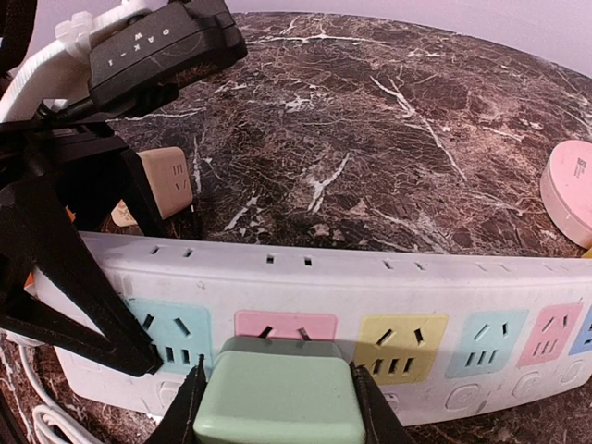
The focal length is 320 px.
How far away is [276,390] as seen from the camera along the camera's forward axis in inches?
2.82

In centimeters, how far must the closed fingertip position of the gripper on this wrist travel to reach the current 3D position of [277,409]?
3.0

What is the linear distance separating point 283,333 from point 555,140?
1.078ft

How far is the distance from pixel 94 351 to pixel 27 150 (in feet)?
0.25

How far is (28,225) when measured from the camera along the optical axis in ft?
0.24

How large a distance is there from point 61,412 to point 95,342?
19.2cm

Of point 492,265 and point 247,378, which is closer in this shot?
point 247,378

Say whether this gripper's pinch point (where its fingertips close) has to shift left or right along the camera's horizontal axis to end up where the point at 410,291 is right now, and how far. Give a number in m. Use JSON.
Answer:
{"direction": "right", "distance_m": 0.040}

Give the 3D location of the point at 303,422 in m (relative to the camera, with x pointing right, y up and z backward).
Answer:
(0.004, -0.044, -0.061)

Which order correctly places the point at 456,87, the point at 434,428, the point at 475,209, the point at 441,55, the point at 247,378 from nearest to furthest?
the point at 247,378 → the point at 434,428 → the point at 475,209 → the point at 456,87 → the point at 441,55

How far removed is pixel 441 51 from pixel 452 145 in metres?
0.18

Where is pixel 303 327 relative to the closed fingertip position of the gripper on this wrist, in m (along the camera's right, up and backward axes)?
(0.005, 0.018, -0.006)

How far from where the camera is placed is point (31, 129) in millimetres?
90

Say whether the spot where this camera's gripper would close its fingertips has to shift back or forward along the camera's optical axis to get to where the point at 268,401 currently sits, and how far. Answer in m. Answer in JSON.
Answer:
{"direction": "back", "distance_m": 0.026}

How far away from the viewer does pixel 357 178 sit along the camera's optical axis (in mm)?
262

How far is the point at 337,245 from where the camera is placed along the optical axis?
235 millimetres

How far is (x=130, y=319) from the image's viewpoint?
0.10 metres

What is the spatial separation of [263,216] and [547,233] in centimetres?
23.9

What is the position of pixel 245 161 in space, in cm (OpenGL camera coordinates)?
(-4.0, 5.9, -30.1)

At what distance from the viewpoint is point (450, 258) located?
0.11m

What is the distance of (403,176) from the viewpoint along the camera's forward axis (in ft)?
0.83

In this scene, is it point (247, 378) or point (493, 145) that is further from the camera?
point (493, 145)

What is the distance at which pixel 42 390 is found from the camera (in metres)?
0.21

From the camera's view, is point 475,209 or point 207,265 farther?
point 475,209

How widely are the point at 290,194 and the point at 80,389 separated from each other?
8.32 inches

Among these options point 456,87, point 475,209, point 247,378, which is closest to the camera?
point 247,378

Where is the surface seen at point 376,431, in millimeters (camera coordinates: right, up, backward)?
(21, -51, -63)
